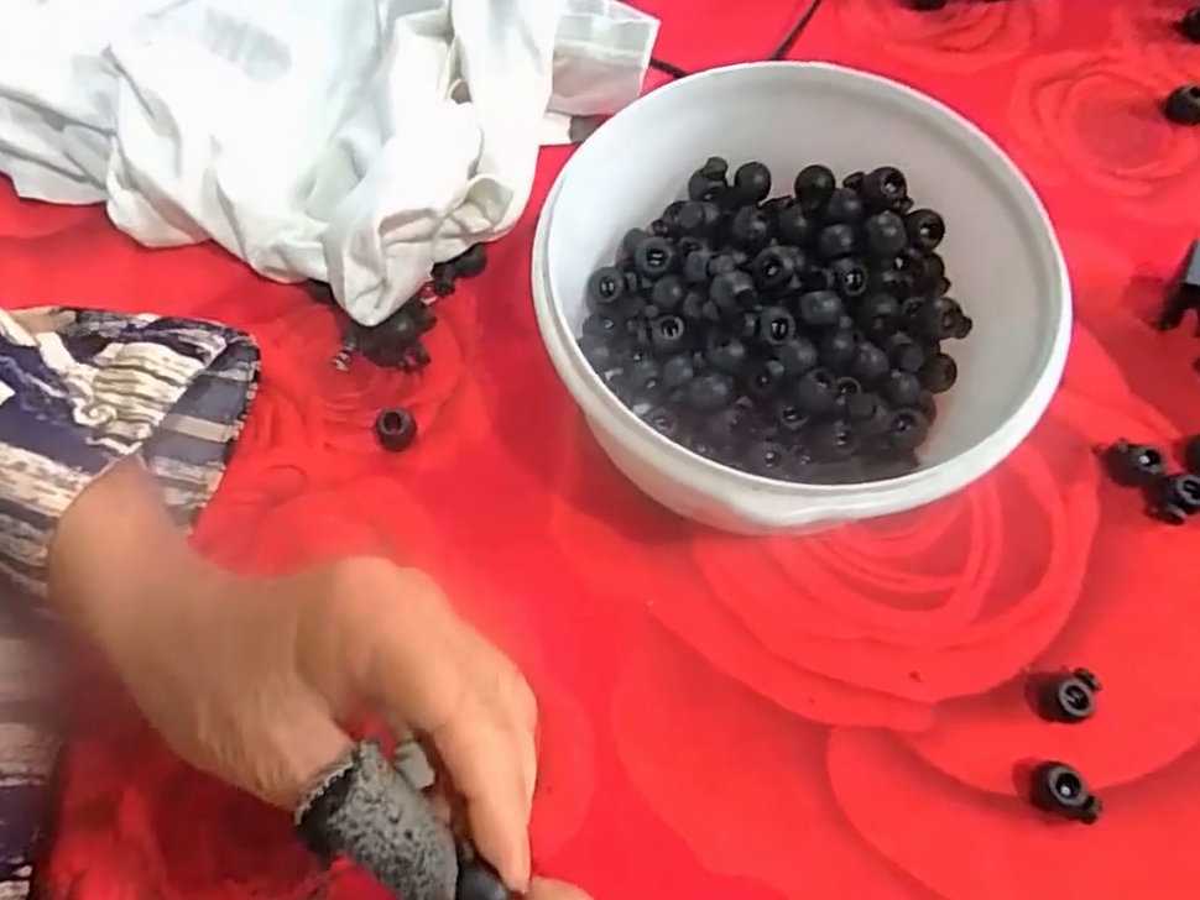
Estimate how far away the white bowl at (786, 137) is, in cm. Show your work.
Endpoints: (530, 289), (1072, 292)
Physical span ≈ 19.1 cm
Span in pixels = √((1072 − 530)² + (292 − 289)²) = 542 px
Focal length ≈ 760 px
Distance = focal length × physical span / span in pixels = 760 × 19.1 / 542 = 26.8 cm
